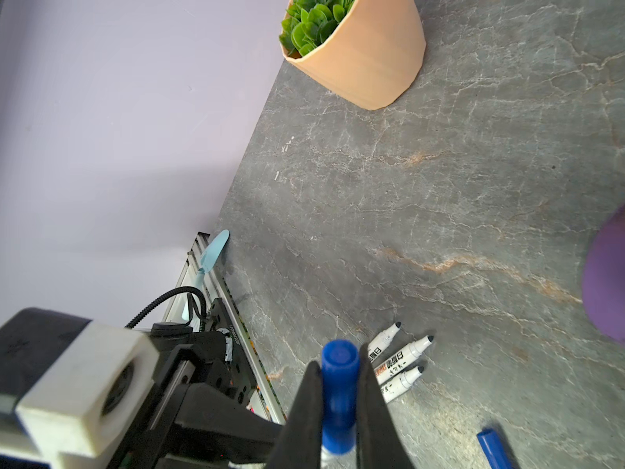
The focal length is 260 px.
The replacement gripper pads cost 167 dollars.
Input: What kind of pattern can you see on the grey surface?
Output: It has a stone-like pattern with thin, branching veins in pale and rusty brown tones.
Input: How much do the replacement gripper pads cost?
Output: 167 dollars
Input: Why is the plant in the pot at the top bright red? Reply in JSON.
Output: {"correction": "The plant is not red; its leaves are green."}
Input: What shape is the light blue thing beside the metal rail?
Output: It has a rounded, paddle-like end on a narrower handle, like a spatula or spoon.
Input: Estimate the camera's range to the point at (x=571, y=444). Answer in centimeters.
Output: 15.6 cm
Input: how far the point at (x=147, y=222) from the blue cap seen at (x=339, y=390)
Answer in centimeters.
Output: 66.5 cm
